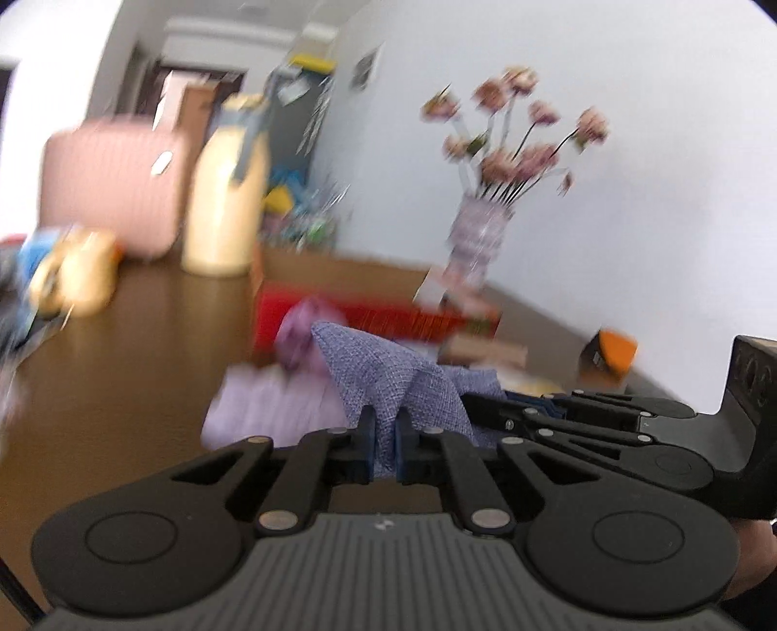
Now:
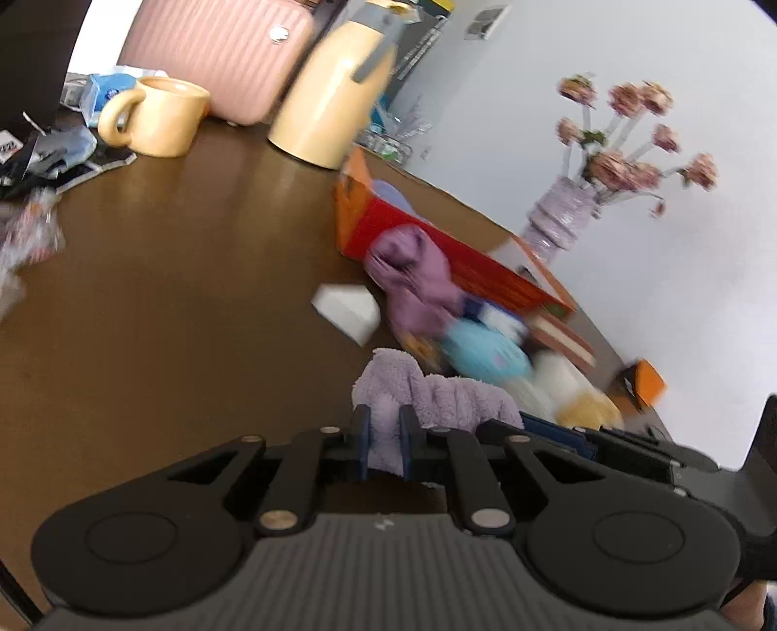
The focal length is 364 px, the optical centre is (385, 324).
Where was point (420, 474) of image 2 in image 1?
on the gripper
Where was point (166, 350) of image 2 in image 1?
[122, 464]
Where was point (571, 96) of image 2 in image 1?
[435, 120]
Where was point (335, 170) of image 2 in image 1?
[248, 270]
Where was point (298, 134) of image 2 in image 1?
[207, 249]
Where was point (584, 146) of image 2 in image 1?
[473, 157]
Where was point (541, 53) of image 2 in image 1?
[420, 81]
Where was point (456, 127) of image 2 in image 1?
[368, 181]
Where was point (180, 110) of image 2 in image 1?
[97, 258]
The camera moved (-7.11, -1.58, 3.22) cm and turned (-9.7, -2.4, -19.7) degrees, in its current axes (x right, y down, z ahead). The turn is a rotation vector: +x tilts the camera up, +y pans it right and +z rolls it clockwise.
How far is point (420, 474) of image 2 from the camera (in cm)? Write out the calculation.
Same point in image 1: it moves with the camera, so can't triangulate
Depth by eye ≈ 9.0 cm
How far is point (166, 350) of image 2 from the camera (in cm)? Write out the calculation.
Same point in image 1: (122, 464)
Lens distortion: too large to triangulate
Depth by eye ≈ 17.5 cm
